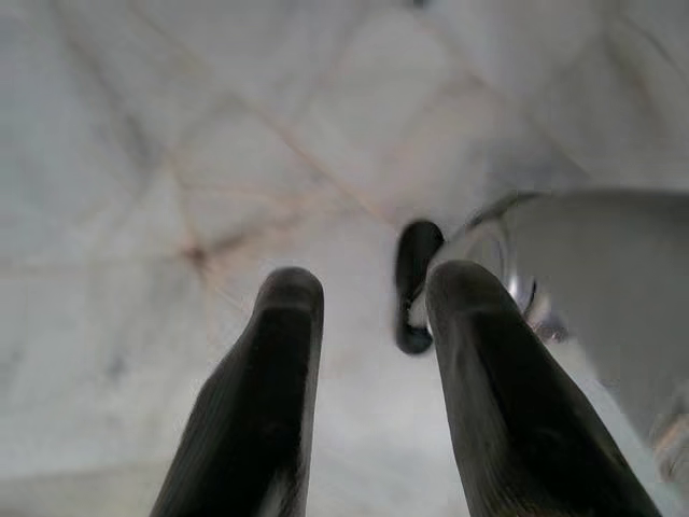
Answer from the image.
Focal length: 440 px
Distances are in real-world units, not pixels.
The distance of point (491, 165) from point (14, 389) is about 80 cm.
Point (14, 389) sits 68 cm from the camera.
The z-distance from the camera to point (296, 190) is 64 cm.
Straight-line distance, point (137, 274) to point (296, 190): 27 cm.
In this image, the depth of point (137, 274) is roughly 66 cm.
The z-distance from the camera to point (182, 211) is 65 cm.
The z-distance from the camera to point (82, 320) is 67 cm.
